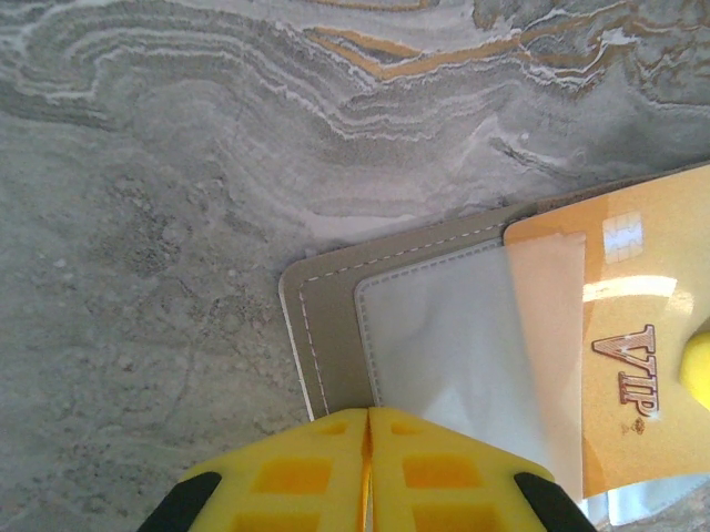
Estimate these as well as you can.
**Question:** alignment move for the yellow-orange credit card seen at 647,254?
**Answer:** Right: 63 millimeters; up: 32 millimeters.

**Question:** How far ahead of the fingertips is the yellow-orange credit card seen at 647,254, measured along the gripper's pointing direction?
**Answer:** 21 millimeters.

